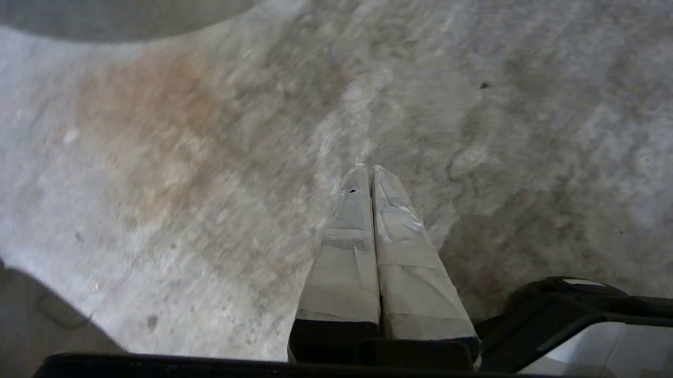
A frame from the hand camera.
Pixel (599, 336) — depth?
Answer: It's roughly 12.3 inches from the lens.
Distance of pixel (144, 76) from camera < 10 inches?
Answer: no
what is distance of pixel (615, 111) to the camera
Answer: The camera is 21.0 inches from pixel (615, 111).
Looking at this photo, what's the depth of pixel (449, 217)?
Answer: Looks like 21.8 inches.
